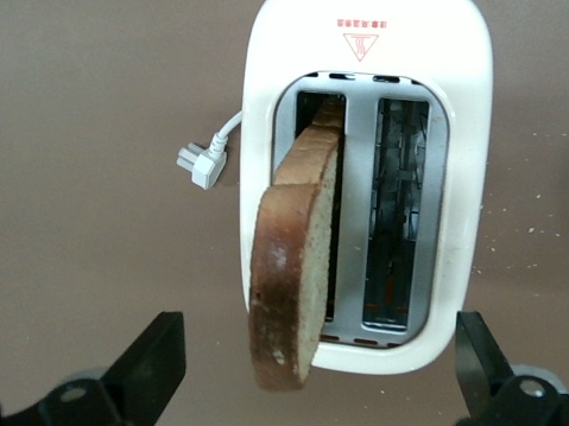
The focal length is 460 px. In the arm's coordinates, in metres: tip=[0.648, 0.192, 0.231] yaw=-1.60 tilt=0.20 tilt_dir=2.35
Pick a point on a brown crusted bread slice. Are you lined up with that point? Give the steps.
Brown crusted bread slice: pixel (294, 255)
Going straight down, the gripper lands at: (353, 227)
Gap right in the picture ≈ -0.011 m
Gap up in the picture ≈ 0.021 m (measured parallel to the ground, though from here the point appears below the landing spot)
Picture right, in the arm's axes = (cos(yaw), sin(yaw)) = (cos(-1.60), sin(-1.60)) = (-0.029, -1.000)
Picture up, in the arm's axes = (-sin(yaw), cos(yaw)) = (1.000, -0.029)
Move = gap right * picture right + gap up * picture up = -0.011 * (-0.029, -1.000) + 0.021 * (1.000, -0.029) = (0.021, 0.010) m
New position = tip + move = (0.648, 0.192) + (0.021, 0.010) = (0.669, 0.202) m
Distance to move = sqrt(0.021^2 + 0.010^2) = 0.023 m
Lined up (within 0.02 m)? 0.023 >= 0.02, so no
